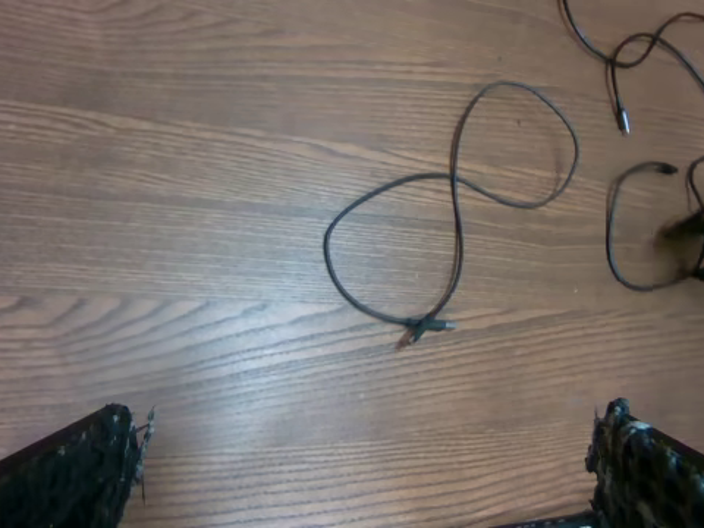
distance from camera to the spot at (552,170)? 55.2cm.
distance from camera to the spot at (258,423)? 39.6cm.
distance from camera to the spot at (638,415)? 51.0cm.
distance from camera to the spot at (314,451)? 40.4cm.
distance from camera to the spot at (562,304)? 51.3cm.
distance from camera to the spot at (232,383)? 39.8cm.
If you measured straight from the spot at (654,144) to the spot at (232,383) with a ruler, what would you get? 60.8cm.
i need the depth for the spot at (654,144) 61.7cm.
